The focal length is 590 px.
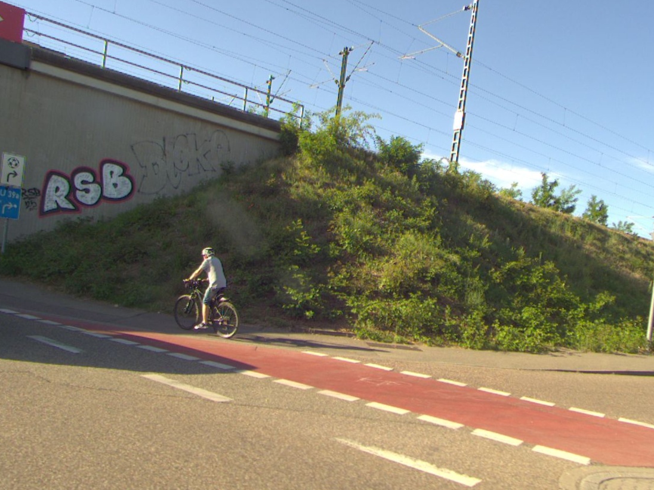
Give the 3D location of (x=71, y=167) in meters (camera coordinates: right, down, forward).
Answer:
(-8.30, -2.40, 20.08)

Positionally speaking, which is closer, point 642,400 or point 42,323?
point 642,400

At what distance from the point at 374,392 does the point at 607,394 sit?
476 cm

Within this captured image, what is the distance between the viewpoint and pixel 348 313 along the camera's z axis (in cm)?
1491

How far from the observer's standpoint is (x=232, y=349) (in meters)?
10.0

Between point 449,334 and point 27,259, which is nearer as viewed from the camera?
point 449,334

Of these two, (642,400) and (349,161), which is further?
(349,161)

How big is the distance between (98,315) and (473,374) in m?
7.68

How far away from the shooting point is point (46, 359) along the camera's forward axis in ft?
24.0

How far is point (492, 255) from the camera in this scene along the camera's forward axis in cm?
2135

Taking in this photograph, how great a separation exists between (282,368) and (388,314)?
6440 mm

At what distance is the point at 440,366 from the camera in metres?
10.8

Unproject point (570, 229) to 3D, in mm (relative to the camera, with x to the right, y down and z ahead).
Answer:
(13249, -808, 31372)

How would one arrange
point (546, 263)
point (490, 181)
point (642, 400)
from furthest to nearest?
point (490, 181) → point (546, 263) → point (642, 400)

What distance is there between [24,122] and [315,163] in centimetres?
935

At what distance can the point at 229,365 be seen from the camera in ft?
27.8

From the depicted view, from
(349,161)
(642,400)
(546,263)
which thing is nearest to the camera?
(642,400)

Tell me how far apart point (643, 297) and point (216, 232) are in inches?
853

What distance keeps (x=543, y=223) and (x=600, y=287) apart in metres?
5.46

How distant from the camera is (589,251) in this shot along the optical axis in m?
29.4

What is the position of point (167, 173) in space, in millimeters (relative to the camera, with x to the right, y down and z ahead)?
(-5693, -2448, 21862)

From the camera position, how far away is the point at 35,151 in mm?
19451

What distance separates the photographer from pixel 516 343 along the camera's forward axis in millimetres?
14225
